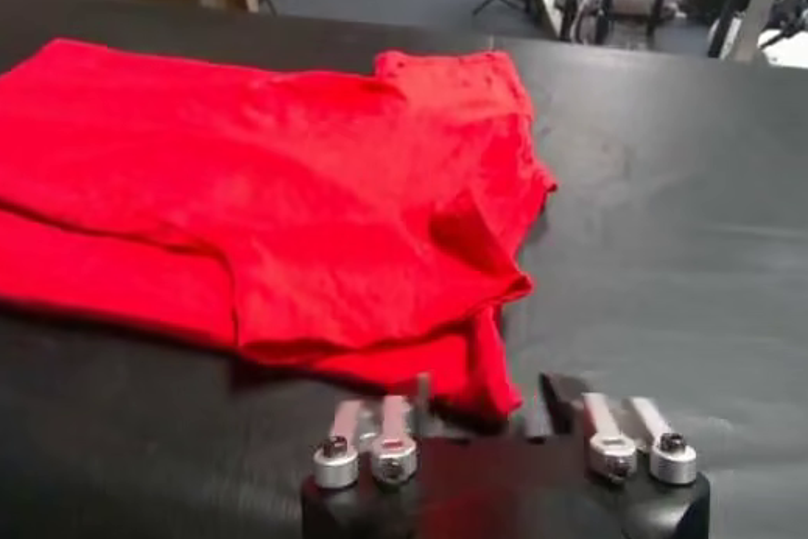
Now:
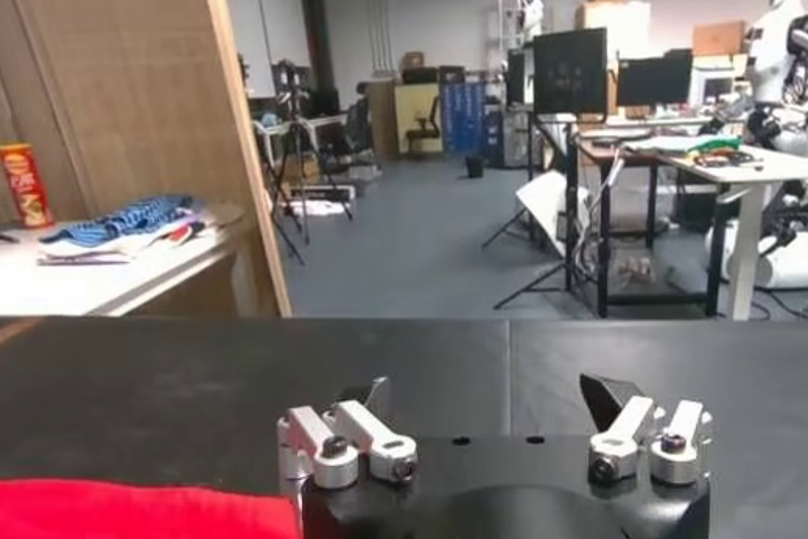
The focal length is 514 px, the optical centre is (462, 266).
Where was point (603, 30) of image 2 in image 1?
out of view
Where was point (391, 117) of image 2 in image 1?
out of view
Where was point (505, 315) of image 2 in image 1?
hidden
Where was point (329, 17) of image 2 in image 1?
out of view
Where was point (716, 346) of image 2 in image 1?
[691, 79]
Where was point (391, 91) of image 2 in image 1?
out of view
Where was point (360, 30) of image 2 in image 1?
out of view
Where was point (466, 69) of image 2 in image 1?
out of view
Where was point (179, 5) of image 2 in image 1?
out of view
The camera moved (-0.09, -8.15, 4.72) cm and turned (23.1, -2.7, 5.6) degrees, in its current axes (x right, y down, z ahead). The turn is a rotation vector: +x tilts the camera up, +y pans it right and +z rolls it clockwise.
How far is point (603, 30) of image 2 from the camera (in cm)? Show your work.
Match in image 1: out of view, so can't triangulate
Depth ~ 194.9 cm
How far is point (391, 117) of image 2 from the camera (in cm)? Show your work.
Match in image 1: out of view, so can't triangulate
Depth ~ 748.4 cm
